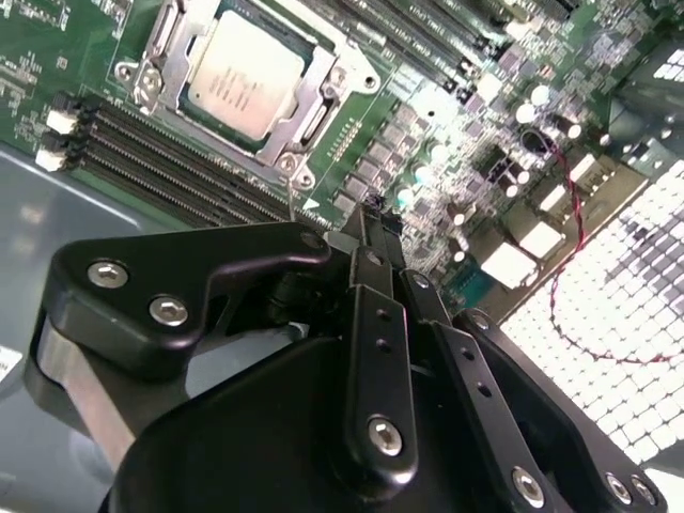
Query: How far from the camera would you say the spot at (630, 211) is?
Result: 17.6 centimeters from the camera.
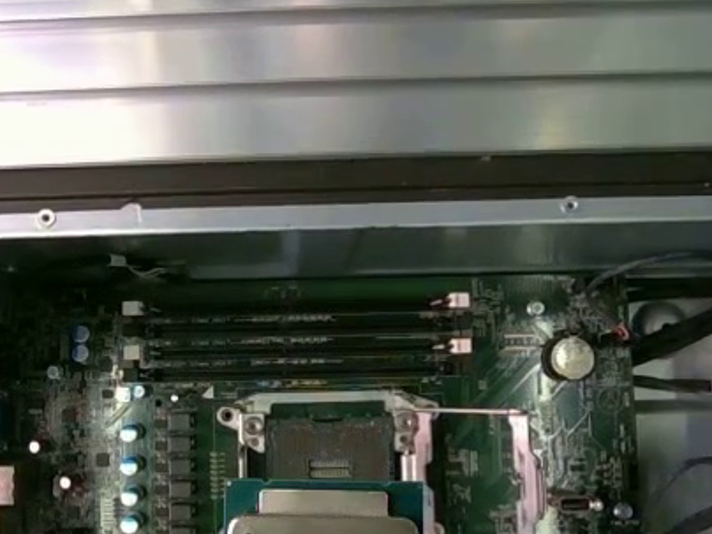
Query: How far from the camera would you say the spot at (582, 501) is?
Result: 31.7 centimeters from the camera.
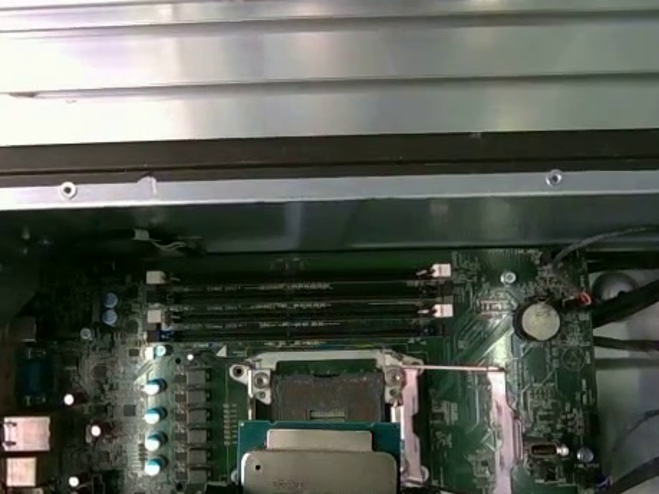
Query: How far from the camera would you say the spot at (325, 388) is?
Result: 29.6 centimeters from the camera.
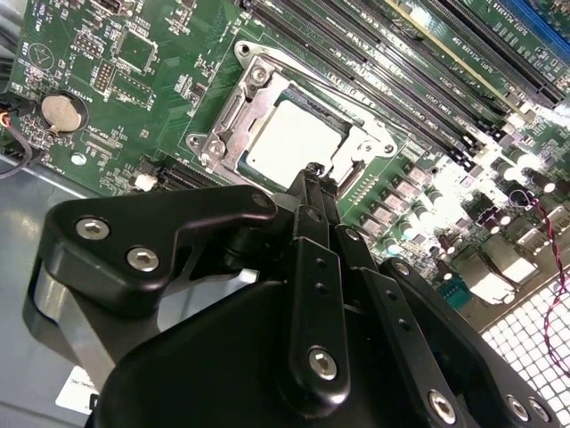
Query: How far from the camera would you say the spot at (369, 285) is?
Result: 9.5 centimeters from the camera.
